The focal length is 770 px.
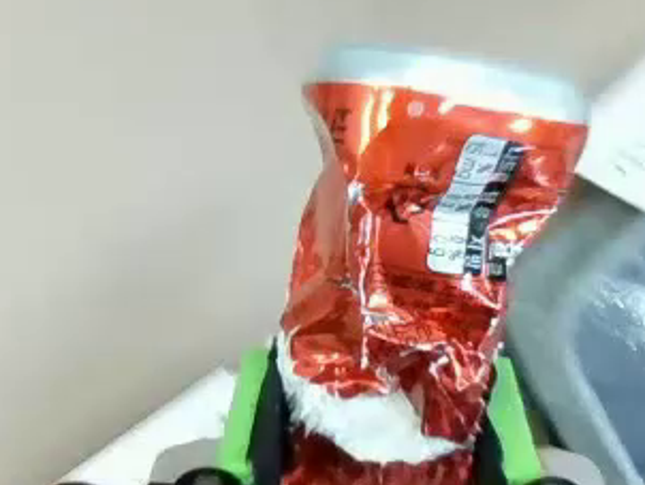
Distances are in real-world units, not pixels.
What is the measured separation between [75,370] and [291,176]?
0.165 m

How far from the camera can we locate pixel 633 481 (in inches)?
15.05

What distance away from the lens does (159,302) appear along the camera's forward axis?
1.392 ft

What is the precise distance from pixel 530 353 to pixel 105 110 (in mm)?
274

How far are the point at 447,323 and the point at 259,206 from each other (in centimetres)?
31.5

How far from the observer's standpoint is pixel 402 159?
0.124 m

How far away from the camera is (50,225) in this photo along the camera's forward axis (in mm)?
412

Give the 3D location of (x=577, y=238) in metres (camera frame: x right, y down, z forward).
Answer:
(0.146, -0.002, 0.426)

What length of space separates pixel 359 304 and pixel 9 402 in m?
0.331

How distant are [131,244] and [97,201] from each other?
31mm

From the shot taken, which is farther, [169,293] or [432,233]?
[169,293]

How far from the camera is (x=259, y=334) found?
1.427ft

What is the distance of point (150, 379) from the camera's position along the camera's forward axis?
1.379ft

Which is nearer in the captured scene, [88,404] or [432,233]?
[432,233]

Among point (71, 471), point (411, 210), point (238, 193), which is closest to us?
point (411, 210)

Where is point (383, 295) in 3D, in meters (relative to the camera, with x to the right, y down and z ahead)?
(0.010, 0.009, 0.133)

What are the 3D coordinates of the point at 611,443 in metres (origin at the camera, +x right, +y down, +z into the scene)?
(0.150, 0.105, 0.376)

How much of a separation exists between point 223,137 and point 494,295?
1.068 ft

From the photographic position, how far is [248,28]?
1.459 ft

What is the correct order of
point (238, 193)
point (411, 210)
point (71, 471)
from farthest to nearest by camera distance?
point (238, 193) > point (71, 471) > point (411, 210)

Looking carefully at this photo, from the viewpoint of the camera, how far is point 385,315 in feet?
0.438

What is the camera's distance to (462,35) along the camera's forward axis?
47.7 centimetres

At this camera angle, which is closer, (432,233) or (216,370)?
(432,233)
